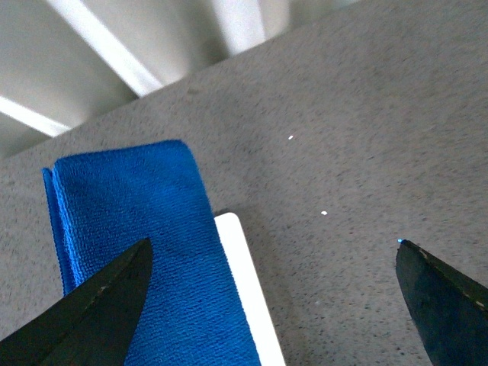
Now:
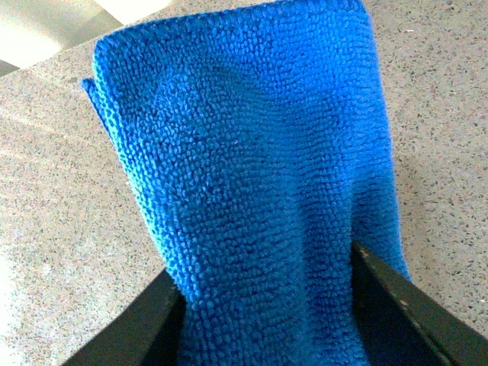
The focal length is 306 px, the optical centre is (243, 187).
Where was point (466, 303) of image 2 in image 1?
[302, 292]
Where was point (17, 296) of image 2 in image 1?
out of view
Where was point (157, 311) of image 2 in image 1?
on the gripper
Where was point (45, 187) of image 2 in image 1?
out of view
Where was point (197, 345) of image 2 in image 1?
moved
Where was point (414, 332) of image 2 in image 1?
on the gripper
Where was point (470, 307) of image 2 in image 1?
[304, 294]
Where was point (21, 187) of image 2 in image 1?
out of view
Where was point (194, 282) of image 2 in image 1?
moved
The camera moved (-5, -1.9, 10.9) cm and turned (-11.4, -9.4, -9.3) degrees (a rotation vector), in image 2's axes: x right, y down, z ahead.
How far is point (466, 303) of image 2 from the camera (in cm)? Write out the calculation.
In image 1: (302, 292)
Lens distortion: small
With the camera's turn undone = (302, 292) rotated by (11.4, 9.4, 9.3) degrees = (339, 242)
Parallax in x = 339 - 466 = -127 px
Pixels from centre = 339 - 243 = 96 px
Depth = (focal length × move right - pixels from centre × move ahead) / parallax = (306 × (-5) - 96 × 10.9) / (-127) = (-1530 - 1046.4) / (-127) = -2576.4 / (-127) = 20.3 cm
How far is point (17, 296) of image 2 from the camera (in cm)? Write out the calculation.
In image 1: out of view, so can't triangulate
Depth by eye ≈ 30.9 cm
